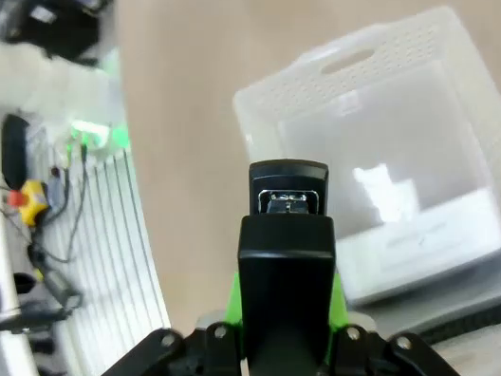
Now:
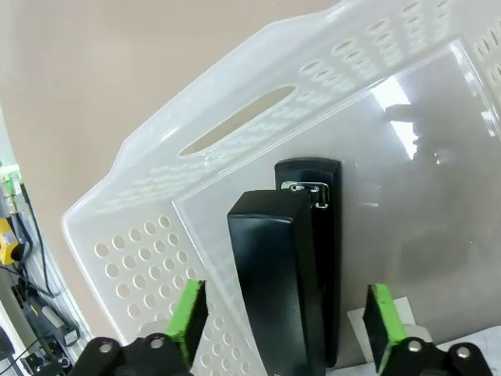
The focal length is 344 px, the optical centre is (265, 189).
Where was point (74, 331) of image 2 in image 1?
[77, 297]
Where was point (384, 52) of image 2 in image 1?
[407, 52]
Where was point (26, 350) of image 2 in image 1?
[15, 308]
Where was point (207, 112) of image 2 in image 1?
[343, 49]
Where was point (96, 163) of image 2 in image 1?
[216, 103]
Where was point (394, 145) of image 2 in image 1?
[407, 100]
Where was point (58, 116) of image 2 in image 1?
[188, 72]
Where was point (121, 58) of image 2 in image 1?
[256, 44]
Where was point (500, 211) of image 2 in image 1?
[460, 135]
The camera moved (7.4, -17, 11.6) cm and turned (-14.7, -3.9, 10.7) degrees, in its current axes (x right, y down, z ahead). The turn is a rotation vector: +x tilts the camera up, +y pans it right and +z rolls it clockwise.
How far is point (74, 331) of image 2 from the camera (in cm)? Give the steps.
In image 1: (77, 297)
Lens distortion: too large to triangulate
Estimated depth ≈ 59.6 cm
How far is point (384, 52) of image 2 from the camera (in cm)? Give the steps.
In image 1: (407, 52)
Lens distortion: too large to triangulate
Estimated depth ≈ 12.1 cm
